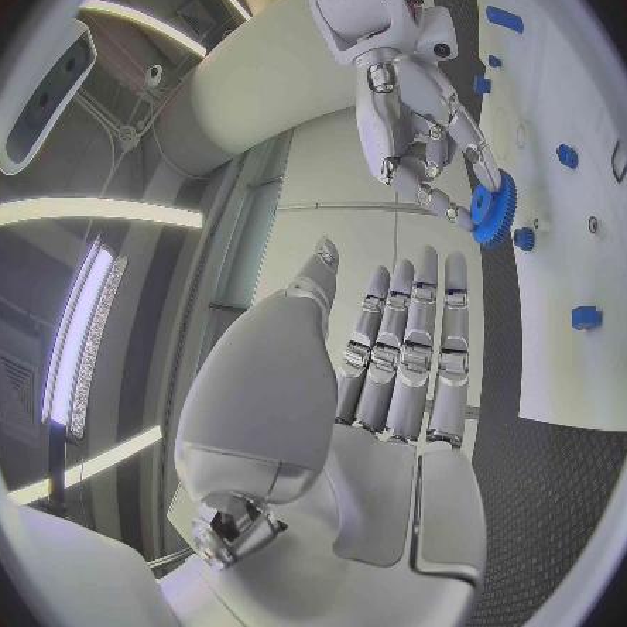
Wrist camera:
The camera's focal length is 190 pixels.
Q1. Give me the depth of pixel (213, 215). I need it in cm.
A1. roughly 180.4 cm

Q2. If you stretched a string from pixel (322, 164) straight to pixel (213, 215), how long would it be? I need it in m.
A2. roughly 1.266 m

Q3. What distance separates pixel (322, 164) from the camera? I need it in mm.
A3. roughly 1255 mm

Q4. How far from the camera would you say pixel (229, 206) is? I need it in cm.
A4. roughly 194.2 cm

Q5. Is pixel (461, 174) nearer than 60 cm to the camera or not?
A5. no

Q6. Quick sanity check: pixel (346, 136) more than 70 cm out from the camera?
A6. yes

